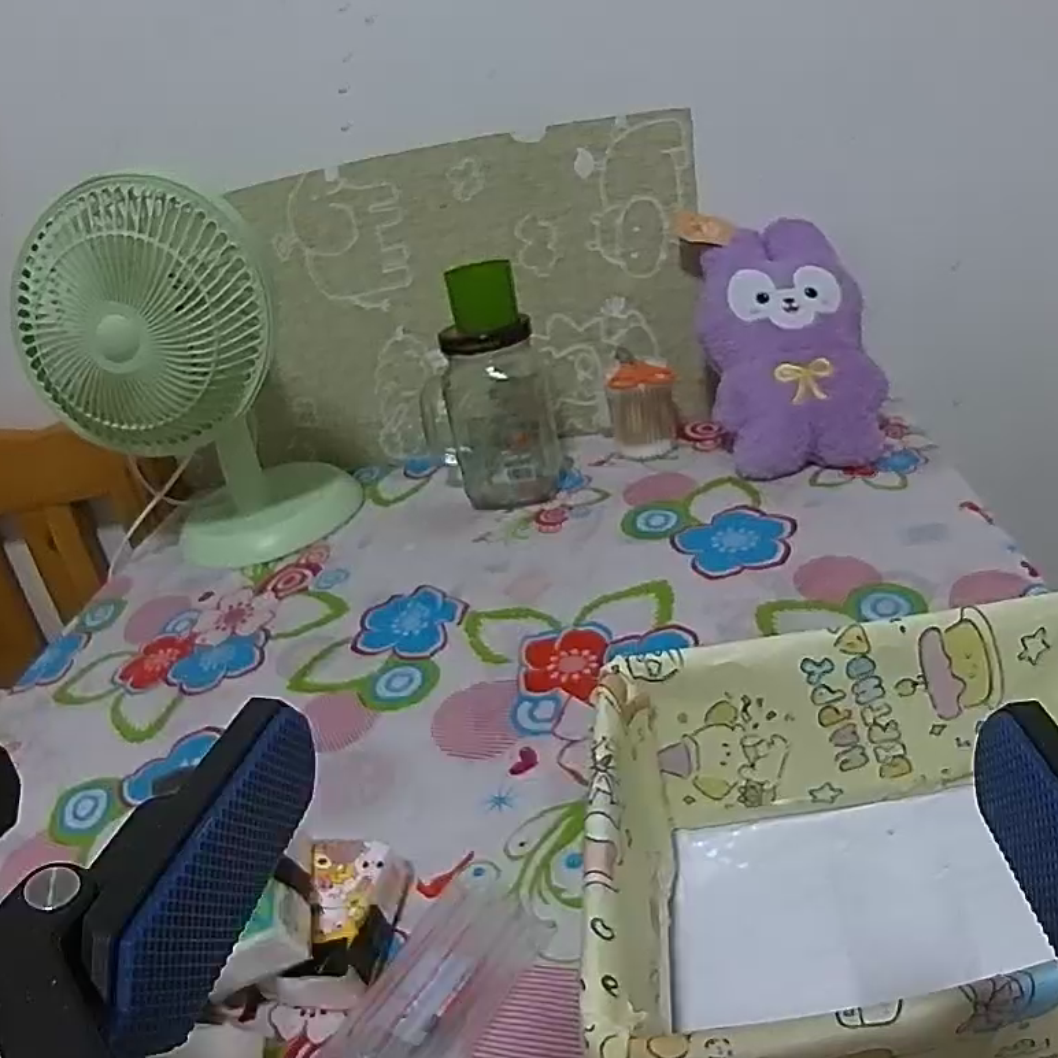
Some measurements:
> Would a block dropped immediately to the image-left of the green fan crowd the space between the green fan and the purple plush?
no
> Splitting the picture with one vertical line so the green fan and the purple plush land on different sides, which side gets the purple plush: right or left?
right
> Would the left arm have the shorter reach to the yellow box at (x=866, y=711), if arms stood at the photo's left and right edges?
no
